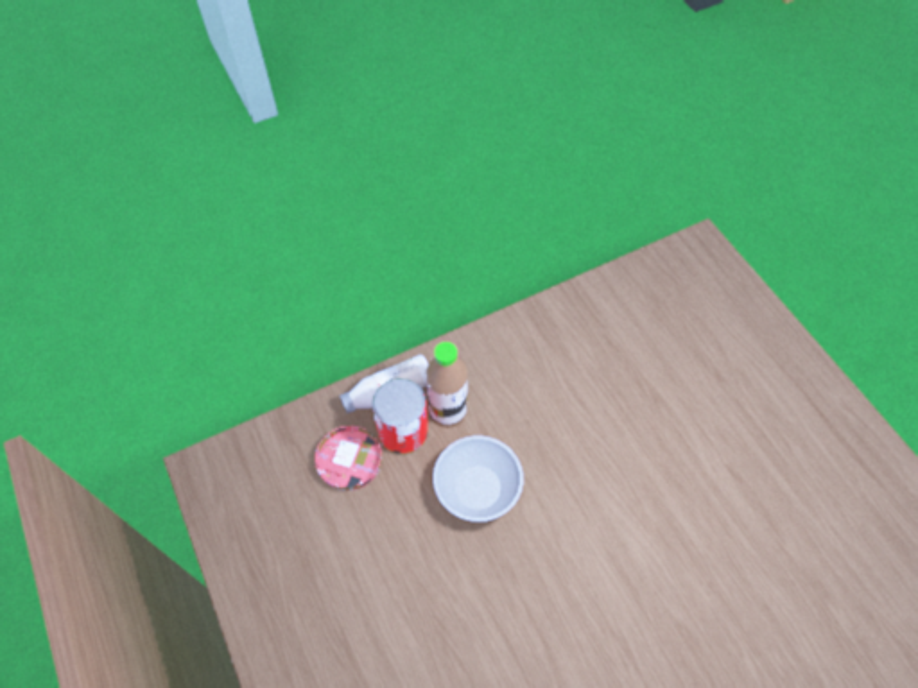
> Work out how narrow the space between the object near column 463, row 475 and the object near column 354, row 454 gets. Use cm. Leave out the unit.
8.7
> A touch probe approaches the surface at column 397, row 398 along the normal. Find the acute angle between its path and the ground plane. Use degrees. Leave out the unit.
90
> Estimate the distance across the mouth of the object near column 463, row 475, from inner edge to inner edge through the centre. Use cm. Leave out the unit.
11.7
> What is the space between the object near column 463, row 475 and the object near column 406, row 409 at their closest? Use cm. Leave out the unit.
4.3
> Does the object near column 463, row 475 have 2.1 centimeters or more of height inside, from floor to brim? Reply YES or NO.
YES
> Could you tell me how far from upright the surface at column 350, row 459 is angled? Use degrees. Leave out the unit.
90
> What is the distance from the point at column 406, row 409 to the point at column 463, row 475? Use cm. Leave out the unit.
14.3
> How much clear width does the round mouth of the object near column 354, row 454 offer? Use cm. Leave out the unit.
9.3
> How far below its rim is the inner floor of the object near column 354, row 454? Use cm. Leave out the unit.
1.5
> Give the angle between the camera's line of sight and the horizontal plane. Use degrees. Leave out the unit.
60
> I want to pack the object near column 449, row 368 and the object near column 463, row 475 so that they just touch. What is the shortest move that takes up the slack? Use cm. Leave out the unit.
4.2
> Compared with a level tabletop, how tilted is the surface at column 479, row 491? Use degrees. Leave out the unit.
0
